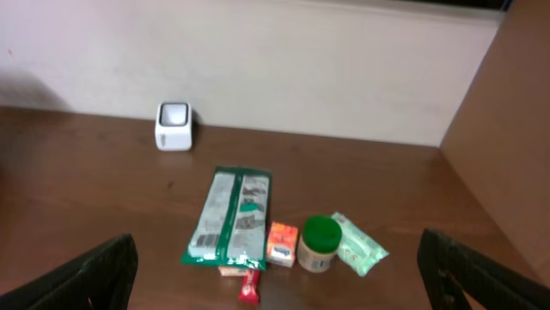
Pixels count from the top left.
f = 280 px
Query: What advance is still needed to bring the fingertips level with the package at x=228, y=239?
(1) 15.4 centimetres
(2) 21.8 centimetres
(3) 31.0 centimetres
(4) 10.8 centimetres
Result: (3)
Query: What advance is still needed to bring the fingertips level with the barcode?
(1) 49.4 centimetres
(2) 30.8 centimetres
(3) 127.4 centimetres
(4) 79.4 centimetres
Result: (2)
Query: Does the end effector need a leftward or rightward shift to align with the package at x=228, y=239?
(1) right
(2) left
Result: (2)
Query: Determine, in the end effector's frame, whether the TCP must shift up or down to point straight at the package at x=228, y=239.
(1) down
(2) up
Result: (1)
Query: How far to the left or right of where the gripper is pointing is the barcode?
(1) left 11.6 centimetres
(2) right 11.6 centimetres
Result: (1)
